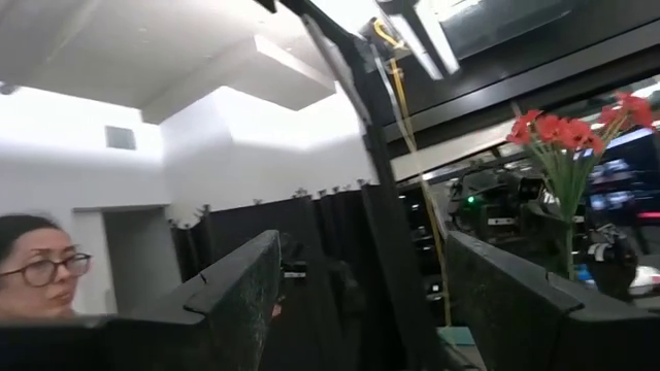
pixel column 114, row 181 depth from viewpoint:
3121 mm
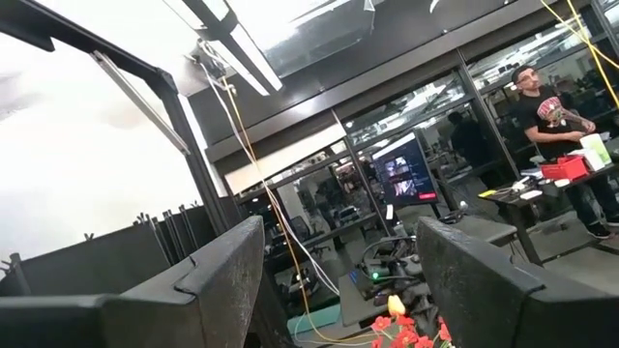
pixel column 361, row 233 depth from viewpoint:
3633 mm
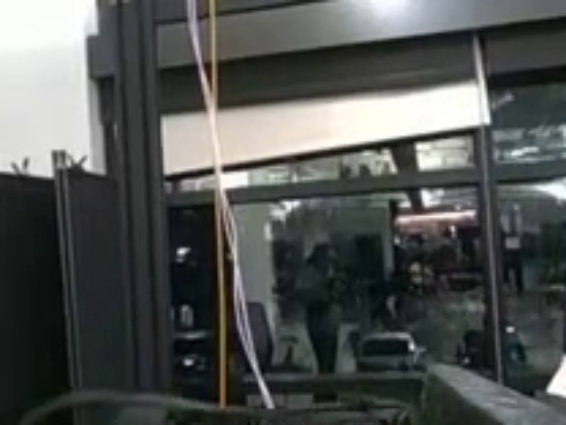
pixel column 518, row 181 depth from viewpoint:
3657 mm
